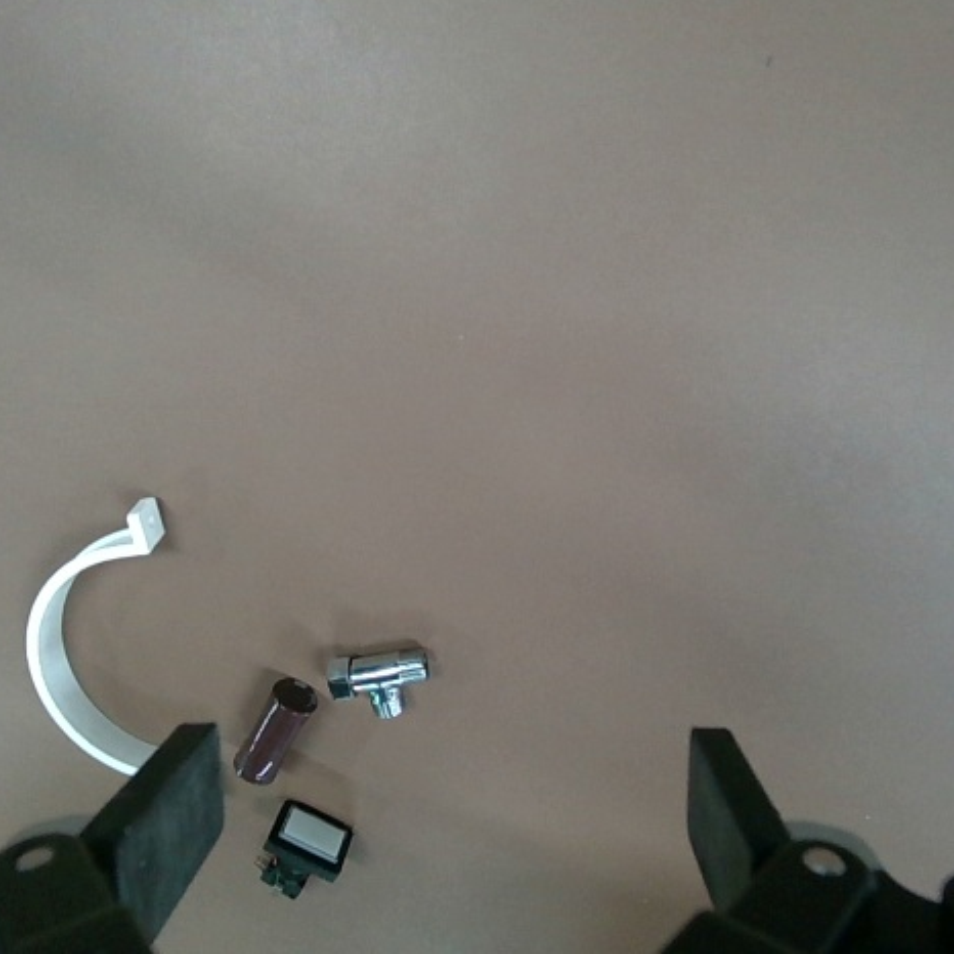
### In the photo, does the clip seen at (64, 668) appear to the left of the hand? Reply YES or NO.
YES

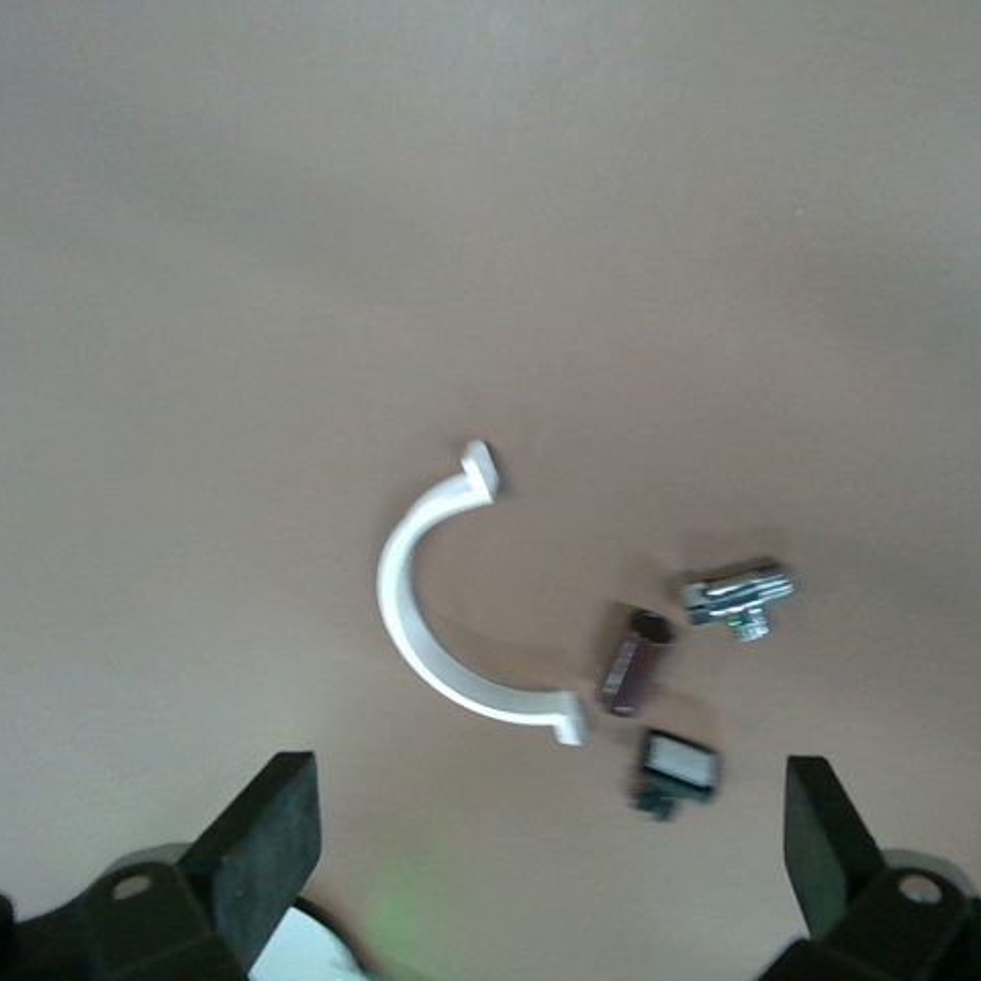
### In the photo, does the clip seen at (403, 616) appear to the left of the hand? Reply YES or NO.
YES

